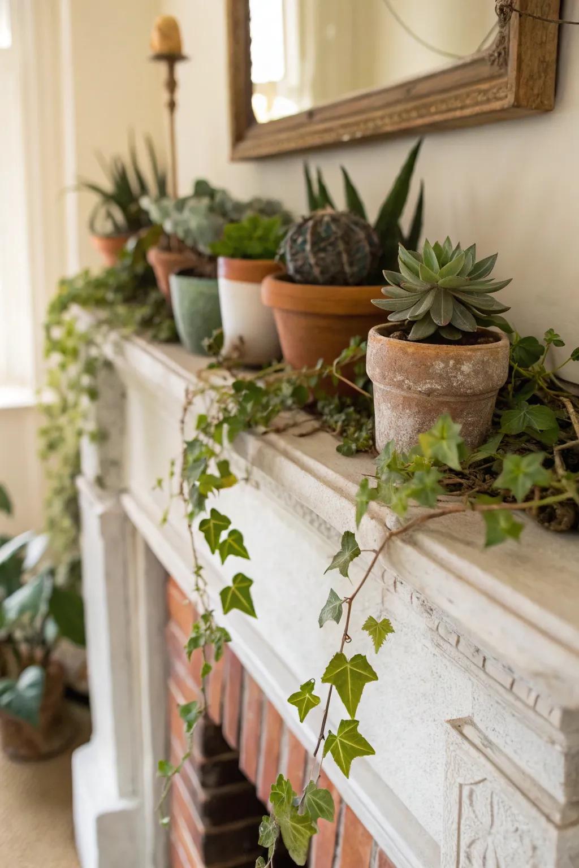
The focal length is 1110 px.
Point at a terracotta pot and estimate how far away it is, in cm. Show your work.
Position in the image: (432, 385)
Edge pixels: (375, 389), (505, 378)
Span in pixels = √((505 - 375)² + (389 - 378)²) = 130 px
Real span ≈ 11.4 cm
Distance from the camera = focal length × real span / span in pixels = 1110 × 11.4 / 130 = 97.3 cm
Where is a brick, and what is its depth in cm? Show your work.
Position in the image: (250, 728)
Edge pixels: (249, 780), (251, 678)
Span in pixels = √((251 - 249)² + (780 - 678)²) = 102 px
Real span ≈ 13.8 cm
Distance from the camera = focal length × real span / span in pixels = 1110 × 13.8 / 102 = 150.2 cm
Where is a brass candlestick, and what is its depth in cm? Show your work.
Position in the image: (172, 108)
Edge pixels: (168, 55), (173, 197)
Span in pixels = √((173 - 168)² + (197 - 55)²) = 142 px
Real span ≈ 24.5 cm
Distance from the camera = focal length × real span / span in pixels = 1110 × 24.5 / 142 = 191.5 cm
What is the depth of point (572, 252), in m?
1.088
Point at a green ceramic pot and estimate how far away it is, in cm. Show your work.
Position in the image: (194, 308)
Edge pixels: (189, 269), (201, 354)
Span in pixels = √((201 - 189)² + (354 - 269)²) = 86 px
Real span ≈ 10.9 cm
Distance from the camera = focal length × real span / span in pixels = 1110 × 10.9 / 86 = 140.7 cm
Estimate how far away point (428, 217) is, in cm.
127.4
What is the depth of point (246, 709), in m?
1.521
